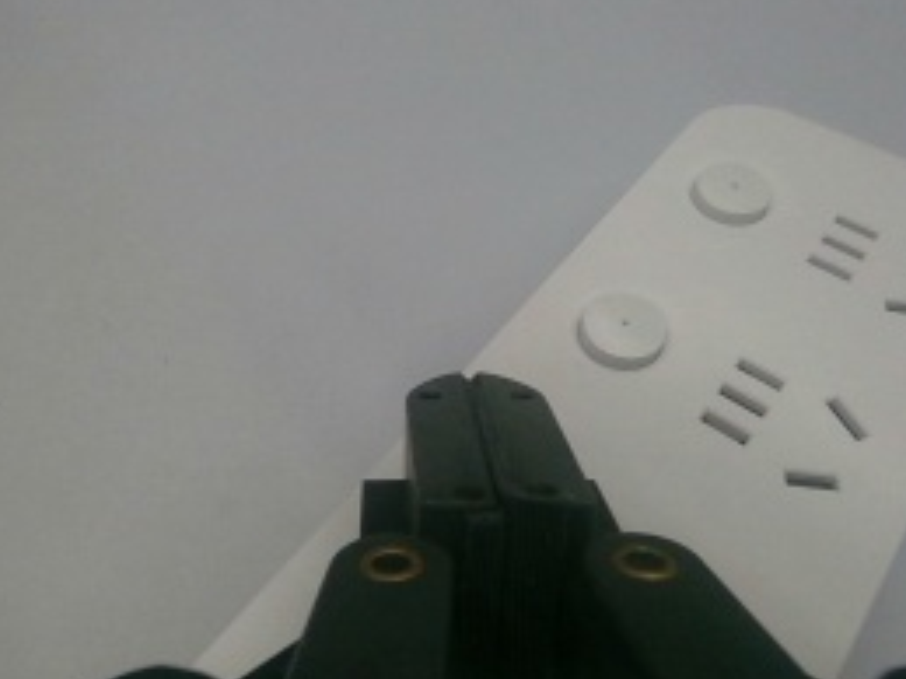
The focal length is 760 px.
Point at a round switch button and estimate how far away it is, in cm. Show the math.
Pixel: (732, 190)
Edges: (697, 177), (769, 213)
Size in pixels = √((769 − 697)² + (213 − 177)²) = 80 px
Physical size ≈ 1.5 cm
Depth = focal length × physical size / size in pixels = 760 × 1.5 / 80 = 14.2 cm
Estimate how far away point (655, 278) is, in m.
0.14
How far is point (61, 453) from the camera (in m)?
0.15
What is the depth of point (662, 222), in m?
0.14
